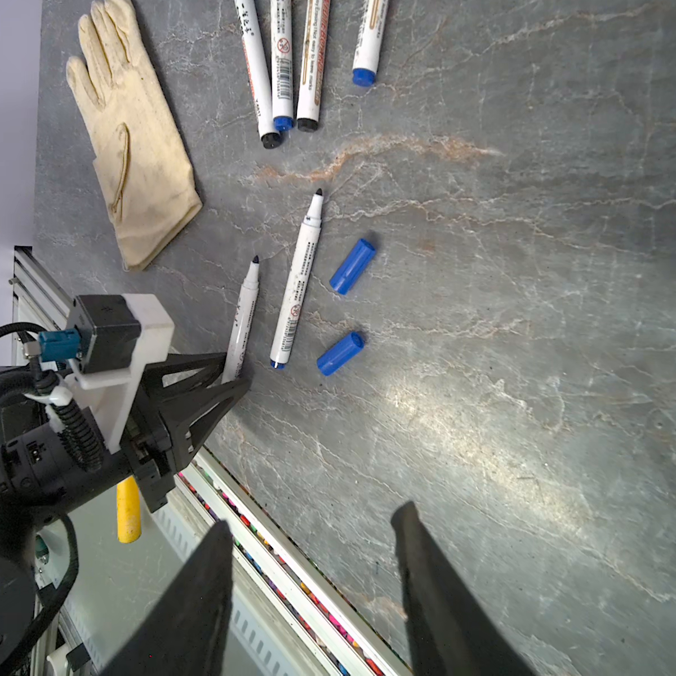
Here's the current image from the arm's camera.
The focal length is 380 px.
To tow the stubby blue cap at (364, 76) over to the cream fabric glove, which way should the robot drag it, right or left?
left
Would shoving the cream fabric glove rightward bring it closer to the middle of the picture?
yes
